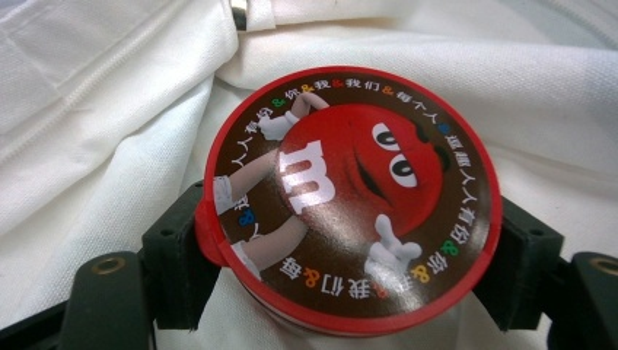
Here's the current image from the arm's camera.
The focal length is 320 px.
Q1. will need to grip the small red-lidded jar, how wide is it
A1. 63 millimeters.

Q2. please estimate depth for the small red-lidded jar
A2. 65 millimeters.

